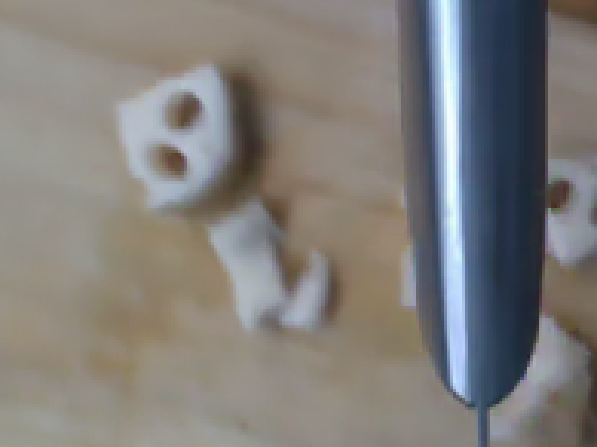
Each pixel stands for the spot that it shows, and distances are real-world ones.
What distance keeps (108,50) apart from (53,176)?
33 mm

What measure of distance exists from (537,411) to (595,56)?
0.086 metres

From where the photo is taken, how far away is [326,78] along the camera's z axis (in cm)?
32.8

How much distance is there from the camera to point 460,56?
0.150 meters

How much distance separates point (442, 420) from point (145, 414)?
0.234 feet

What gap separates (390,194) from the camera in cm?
32.9

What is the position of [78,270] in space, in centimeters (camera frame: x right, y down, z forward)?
(-5.1, 1.1, 34.2)

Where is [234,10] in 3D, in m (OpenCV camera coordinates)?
(-0.015, -0.050, 0.328)

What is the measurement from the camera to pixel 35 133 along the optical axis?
1.111ft

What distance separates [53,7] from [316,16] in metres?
0.061

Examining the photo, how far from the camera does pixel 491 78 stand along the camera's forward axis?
0.151 metres

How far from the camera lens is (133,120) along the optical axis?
1.070 ft

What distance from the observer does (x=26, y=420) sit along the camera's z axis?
1.145ft

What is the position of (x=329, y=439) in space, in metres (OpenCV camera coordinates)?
(0.008, 0.052, 0.340)

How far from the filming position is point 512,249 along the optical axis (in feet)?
0.515

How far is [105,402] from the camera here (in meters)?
0.346
